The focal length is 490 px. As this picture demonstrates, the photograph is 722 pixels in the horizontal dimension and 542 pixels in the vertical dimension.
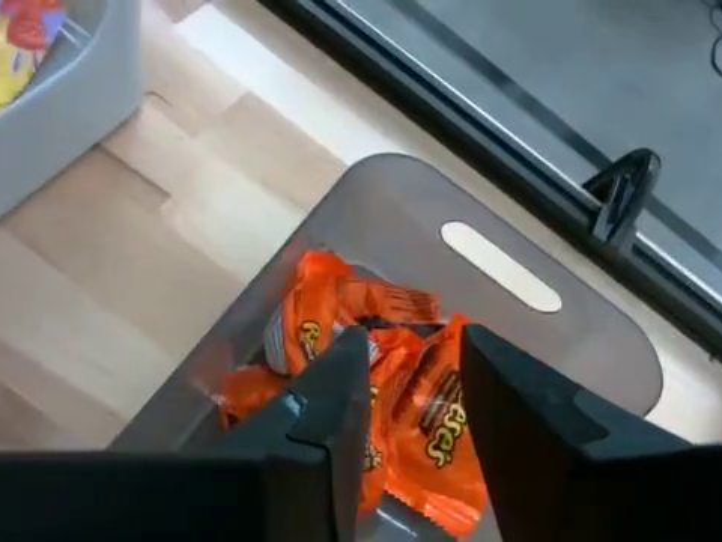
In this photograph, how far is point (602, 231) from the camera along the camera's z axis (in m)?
0.269

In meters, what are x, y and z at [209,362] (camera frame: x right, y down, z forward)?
(-0.065, 0.039, 0.213)

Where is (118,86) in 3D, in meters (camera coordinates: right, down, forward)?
(-0.103, -0.079, 0.212)

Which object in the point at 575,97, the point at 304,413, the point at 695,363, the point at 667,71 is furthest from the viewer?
the point at 667,71

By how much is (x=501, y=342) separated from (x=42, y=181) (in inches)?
8.32

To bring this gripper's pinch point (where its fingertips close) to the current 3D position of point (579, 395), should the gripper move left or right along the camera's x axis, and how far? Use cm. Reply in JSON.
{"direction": "right", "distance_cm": 1.8}

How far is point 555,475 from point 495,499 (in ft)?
0.083

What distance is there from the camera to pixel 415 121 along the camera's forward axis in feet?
0.940

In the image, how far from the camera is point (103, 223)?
0.222 metres

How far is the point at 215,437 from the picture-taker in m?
0.203

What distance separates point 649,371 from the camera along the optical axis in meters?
0.198

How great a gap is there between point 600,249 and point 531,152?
0.224 ft

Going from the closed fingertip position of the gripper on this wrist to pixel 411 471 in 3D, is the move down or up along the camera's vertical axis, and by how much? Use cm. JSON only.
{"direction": "down", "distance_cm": 6.0}

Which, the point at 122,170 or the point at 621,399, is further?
the point at 122,170

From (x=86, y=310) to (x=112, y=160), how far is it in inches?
2.86

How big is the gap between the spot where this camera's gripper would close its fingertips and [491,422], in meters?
0.026

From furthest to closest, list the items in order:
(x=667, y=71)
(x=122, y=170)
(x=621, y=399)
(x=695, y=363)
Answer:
(x=667, y=71) > (x=695, y=363) > (x=122, y=170) > (x=621, y=399)

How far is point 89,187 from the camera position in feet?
0.741

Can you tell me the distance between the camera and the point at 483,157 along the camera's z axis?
0.924ft

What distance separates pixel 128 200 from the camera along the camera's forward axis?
22.8cm

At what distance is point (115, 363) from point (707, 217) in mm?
1874

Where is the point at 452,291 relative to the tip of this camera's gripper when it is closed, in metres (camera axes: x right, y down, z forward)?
(0.025, -0.009, 0.106)

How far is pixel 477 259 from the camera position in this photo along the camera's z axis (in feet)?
0.675

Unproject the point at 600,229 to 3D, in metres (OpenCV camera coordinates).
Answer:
(0.134, -0.023, 0.269)

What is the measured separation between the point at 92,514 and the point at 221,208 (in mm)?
214

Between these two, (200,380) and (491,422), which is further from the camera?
(200,380)

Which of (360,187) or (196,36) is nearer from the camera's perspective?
(360,187)
